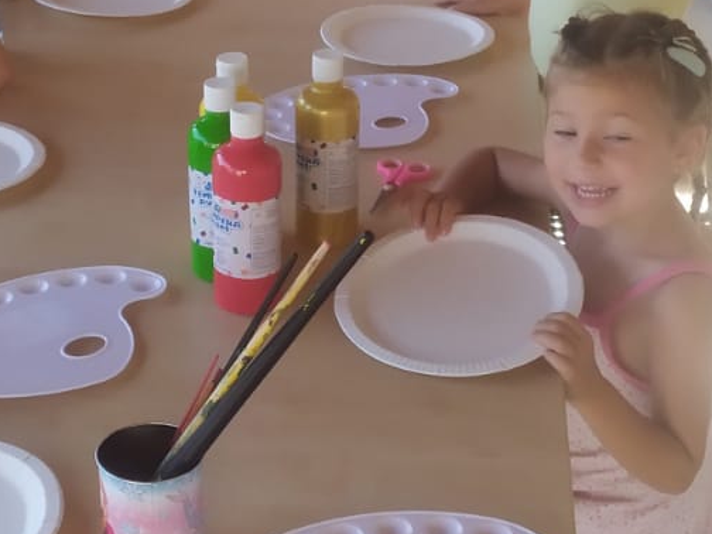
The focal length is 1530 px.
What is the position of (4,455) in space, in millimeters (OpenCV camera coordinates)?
(-269, 144, 1165)

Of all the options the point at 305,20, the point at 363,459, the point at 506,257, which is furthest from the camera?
the point at 305,20

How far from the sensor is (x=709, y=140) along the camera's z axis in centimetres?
178

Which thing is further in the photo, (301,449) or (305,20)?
(305,20)

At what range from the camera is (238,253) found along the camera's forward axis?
1.36 meters

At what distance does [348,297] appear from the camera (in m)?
1.45

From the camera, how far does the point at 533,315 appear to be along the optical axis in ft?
4.67

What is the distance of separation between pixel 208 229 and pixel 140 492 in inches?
17.4

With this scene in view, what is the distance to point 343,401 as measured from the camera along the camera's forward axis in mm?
1284

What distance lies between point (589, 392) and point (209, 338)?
33 centimetres

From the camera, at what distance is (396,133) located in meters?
1.77

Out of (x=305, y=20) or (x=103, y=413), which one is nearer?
(x=103, y=413)

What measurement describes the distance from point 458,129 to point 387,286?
383mm

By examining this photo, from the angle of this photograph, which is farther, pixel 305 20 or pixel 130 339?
pixel 305 20

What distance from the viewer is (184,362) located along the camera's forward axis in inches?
52.1

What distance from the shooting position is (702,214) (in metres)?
2.34

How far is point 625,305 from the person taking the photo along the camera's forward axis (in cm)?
156

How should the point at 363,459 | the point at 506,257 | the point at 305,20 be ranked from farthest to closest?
the point at 305,20 → the point at 506,257 → the point at 363,459

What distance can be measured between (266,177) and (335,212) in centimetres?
16

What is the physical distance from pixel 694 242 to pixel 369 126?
15.8 inches

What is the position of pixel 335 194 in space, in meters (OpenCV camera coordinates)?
(-0.02, -0.07, 1.45)

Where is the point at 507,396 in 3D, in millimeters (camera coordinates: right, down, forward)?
(125, 107, 1300)
